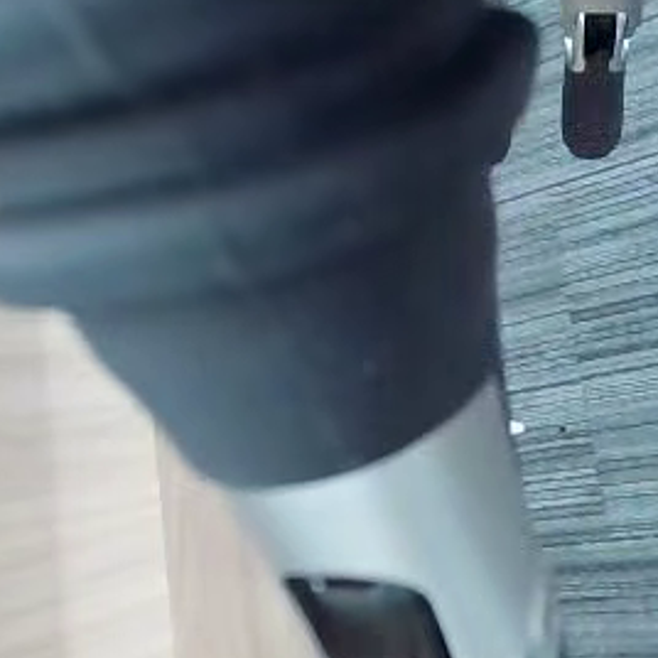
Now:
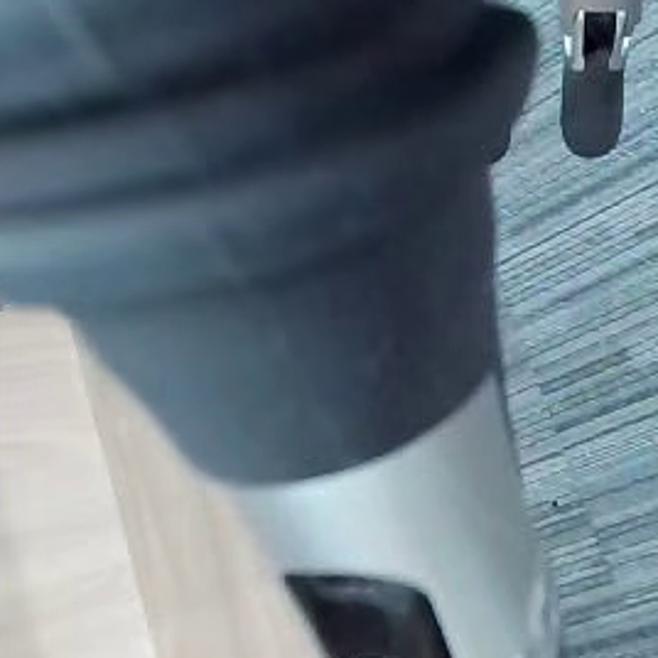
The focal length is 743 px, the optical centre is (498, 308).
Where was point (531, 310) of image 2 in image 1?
[577, 237]
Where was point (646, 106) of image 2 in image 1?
out of view
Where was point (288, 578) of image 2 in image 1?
on the gripper
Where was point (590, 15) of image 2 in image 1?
on the gripper
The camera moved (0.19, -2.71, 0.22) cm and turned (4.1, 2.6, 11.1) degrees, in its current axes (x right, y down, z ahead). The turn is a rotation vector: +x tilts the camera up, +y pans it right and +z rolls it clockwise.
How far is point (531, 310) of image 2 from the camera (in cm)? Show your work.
Same point in image 1: (577, 237)
Lens distortion: small
Without the rotation = (577, 237) rotated by (-4.1, -2.6, -11.1) degrees = (533, 280)
Parallax in y = 280 - 310 = -30 px
Pixels from centre = 280 - 308 = -28 px
Depth = (focal length × move down - pixels from centre × move ahead) / parallax = (743 × (-2.71) - (-28) × 0.22) / (-30) = (-2013.53 - (-6.16)) / (-30) = -2007.37 / (-30) = 66.9 cm
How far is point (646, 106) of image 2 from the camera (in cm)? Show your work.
Same point in image 1: out of view, so can't triangulate
Depth by eye ≈ 62.4 cm
